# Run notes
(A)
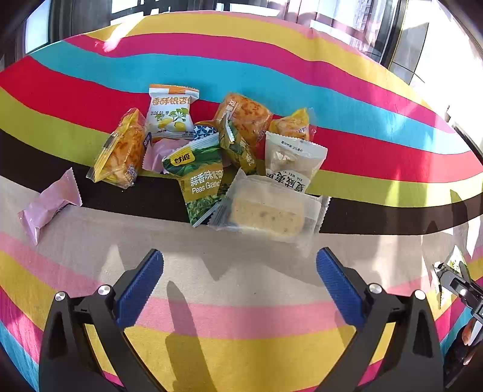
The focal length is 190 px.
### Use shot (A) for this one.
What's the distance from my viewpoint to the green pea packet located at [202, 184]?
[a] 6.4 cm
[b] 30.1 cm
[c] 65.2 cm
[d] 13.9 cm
[d]

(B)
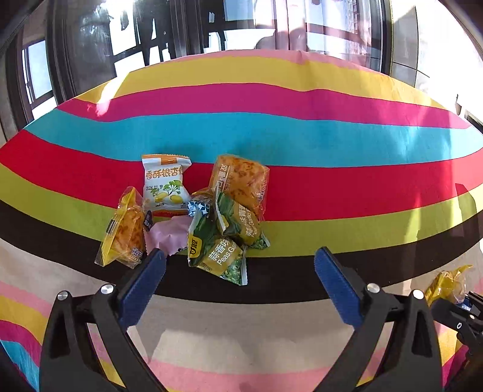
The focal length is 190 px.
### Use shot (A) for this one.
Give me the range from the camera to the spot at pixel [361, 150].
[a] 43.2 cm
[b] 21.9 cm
[b]

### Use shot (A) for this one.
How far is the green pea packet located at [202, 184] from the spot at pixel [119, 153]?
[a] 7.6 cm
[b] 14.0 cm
[a]

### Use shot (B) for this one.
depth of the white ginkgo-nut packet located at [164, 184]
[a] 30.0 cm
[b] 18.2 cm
[b]

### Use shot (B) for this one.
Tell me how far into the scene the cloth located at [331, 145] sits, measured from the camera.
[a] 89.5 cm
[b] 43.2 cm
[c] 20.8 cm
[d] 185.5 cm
[c]

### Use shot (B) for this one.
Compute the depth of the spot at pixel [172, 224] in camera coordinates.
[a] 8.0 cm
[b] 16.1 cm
[b]

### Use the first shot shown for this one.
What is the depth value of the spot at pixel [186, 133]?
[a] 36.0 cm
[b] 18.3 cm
[b]

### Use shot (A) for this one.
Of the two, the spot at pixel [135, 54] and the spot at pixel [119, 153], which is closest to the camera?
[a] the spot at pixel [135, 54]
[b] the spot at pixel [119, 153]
[b]

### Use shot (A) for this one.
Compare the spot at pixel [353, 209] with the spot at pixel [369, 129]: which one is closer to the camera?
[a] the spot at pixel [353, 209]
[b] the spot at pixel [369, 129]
[a]

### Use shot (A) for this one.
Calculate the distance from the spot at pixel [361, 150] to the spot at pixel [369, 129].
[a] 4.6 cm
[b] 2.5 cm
[a]

